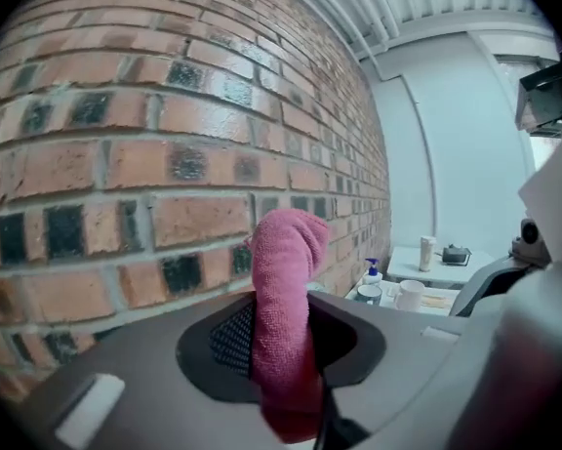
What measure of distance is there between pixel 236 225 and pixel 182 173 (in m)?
0.087

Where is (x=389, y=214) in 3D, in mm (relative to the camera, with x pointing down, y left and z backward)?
(-85, -904, -1076)

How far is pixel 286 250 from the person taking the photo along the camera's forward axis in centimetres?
9.6

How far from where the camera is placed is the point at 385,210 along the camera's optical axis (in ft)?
3.045

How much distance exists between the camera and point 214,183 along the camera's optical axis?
0.157 meters

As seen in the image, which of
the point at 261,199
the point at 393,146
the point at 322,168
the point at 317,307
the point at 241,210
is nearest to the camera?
the point at 317,307

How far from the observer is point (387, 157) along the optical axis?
3.463 feet

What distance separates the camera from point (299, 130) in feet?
0.846

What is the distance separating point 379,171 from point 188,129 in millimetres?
977

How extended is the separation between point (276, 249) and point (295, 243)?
1.3cm

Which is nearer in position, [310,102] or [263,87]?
[263,87]

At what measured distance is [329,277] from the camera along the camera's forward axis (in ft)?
1.189

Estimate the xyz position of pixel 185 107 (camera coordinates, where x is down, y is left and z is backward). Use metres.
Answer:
(-0.135, 0.108, -0.122)

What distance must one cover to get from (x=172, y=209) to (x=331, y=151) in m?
0.369

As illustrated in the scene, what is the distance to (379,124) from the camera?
95.3 centimetres

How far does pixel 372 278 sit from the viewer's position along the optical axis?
437 mm

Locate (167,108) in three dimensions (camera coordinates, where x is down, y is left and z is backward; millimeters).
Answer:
(-127, 123, -109)

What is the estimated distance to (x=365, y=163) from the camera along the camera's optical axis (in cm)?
56.9

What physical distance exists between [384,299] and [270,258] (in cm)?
59.2

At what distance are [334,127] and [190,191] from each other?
16.36 inches

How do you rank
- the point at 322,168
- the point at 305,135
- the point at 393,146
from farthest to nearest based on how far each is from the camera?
the point at 393,146, the point at 322,168, the point at 305,135

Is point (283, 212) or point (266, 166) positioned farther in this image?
point (266, 166)

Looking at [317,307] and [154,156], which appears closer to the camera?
[317,307]
